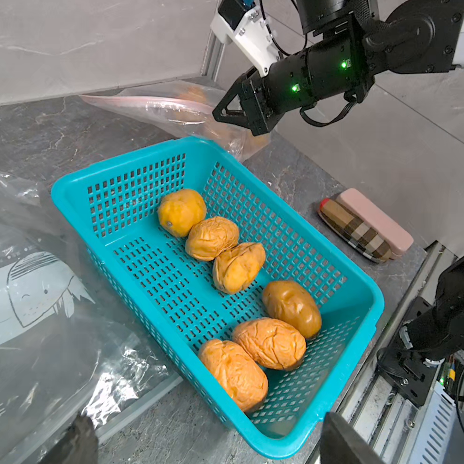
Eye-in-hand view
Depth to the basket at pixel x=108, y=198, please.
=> Approximately 41.1 centimeters.
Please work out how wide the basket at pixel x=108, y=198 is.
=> 35.7 centimeters wide.
